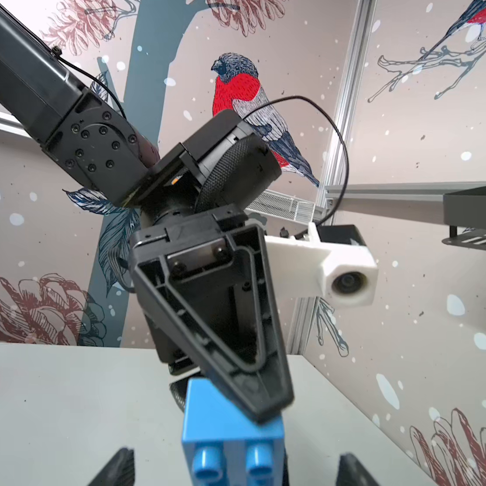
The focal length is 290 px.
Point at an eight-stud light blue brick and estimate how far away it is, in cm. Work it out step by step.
Position in the image: (233, 448)
Opposite edges: (183, 432), (283, 432)
Span in pixels = 283 - 183 = 100 px
Real span ≈ 3.2 cm
Depth = focal length × real span / span in pixels = 290 × 3.2 / 100 = 9.3 cm
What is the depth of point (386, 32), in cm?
76.3
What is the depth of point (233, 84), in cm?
73.8
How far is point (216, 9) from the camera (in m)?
0.707
